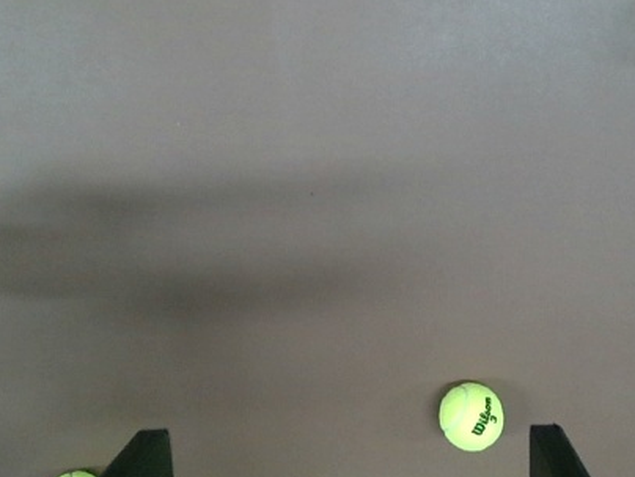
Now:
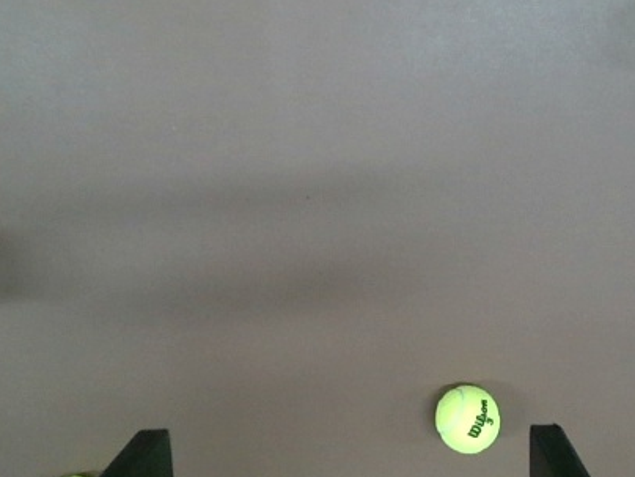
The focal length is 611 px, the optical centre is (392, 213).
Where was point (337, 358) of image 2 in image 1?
[340, 354]
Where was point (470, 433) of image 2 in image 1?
[474, 431]
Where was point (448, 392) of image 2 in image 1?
[452, 390]
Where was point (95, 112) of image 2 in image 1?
[99, 107]
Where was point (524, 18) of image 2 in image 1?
[530, 14]
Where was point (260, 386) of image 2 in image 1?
[263, 382]
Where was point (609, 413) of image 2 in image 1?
[612, 411]
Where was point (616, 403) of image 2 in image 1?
[620, 402]
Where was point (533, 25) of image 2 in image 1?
[540, 22]
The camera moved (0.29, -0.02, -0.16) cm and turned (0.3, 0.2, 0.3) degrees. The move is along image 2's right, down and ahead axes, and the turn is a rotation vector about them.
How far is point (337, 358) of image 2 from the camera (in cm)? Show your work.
Match in image 1: (340, 354)
Lens distortion: small
Without the rotation = (340, 354) rotated by (-0.3, -0.2, -0.3) degrees = (339, 358)
Shift in x = 339 - 337 = 2 px, too small to triangulate
Depth by eye ≈ 67.1 cm
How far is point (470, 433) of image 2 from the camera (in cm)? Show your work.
Match in image 1: (474, 431)
Lens distortion: small
Without the rotation = (474, 431) rotated by (-0.3, -0.2, -0.3) degrees = (473, 434)
Shift in x = 473 - 470 = 3 px, too small to triangulate
Depth by eye ≈ 62.3 cm
